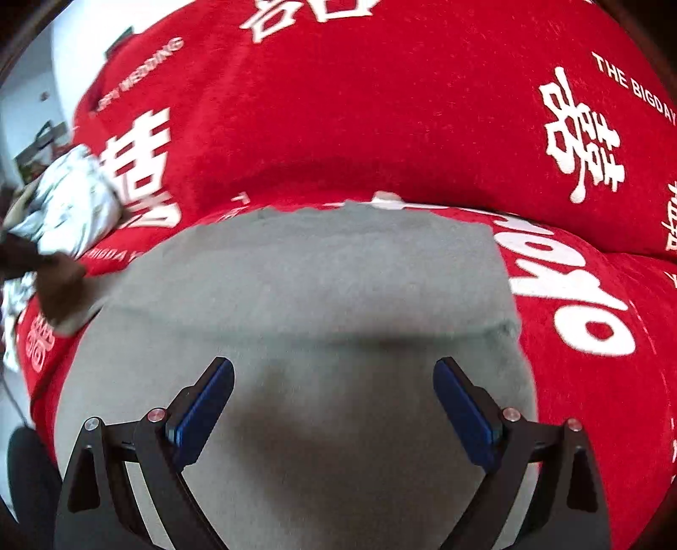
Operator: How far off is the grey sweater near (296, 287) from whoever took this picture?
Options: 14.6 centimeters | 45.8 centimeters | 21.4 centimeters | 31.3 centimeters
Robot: 21.4 centimeters
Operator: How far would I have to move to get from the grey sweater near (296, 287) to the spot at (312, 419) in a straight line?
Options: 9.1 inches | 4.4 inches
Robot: 4.4 inches
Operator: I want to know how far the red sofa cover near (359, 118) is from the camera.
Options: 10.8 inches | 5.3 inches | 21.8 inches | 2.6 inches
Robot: 10.8 inches
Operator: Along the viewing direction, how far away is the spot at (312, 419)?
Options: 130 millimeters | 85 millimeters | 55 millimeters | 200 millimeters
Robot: 130 millimeters
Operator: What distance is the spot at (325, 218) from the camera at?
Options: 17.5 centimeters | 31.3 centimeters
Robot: 31.3 centimeters
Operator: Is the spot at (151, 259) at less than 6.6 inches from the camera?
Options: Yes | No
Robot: No
